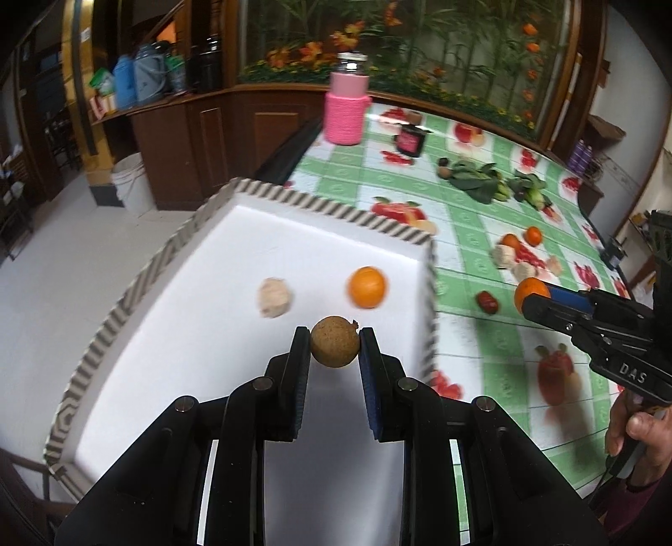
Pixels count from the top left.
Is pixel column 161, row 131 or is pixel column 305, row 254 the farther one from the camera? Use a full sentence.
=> Of pixel column 161, row 131 and pixel column 305, row 254, the one with the larger depth is pixel column 161, row 131.
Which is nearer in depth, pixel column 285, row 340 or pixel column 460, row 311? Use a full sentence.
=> In this photo, of pixel column 285, row 340 and pixel column 460, row 311, the one closer to the camera is pixel column 285, row 340.
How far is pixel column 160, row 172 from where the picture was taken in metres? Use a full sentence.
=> From the viewpoint of this photo, pixel column 160, row 172 is 1.213 m away.
